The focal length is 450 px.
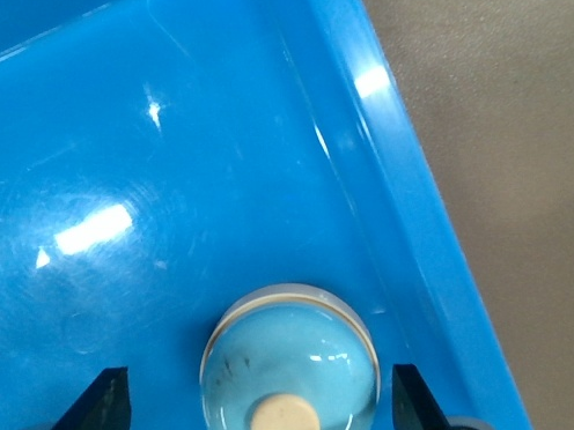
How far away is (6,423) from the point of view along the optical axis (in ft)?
0.587

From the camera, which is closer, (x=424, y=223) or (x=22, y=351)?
(x=424, y=223)

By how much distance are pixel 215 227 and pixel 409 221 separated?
2.84 inches

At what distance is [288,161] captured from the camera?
163 mm

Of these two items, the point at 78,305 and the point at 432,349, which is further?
the point at 78,305

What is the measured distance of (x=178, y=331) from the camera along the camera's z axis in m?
0.171

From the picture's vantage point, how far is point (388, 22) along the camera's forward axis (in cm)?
15.9

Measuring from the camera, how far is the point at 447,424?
114mm

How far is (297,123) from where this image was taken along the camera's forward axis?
0.161 m

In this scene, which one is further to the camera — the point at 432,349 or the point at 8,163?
the point at 8,163

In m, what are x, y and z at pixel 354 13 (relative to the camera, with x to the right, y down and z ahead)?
(0.019, -0.057, 0.125)

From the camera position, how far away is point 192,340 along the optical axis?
17.1 centimetres

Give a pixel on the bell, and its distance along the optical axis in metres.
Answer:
(289, 386), 0.133 metres

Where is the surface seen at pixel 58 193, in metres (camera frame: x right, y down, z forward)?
(-0.087, -0.008, 0.169)

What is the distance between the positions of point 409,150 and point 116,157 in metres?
0.106

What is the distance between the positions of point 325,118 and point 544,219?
0.290 ft

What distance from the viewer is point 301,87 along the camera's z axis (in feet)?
0.524

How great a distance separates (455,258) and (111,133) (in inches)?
5.00
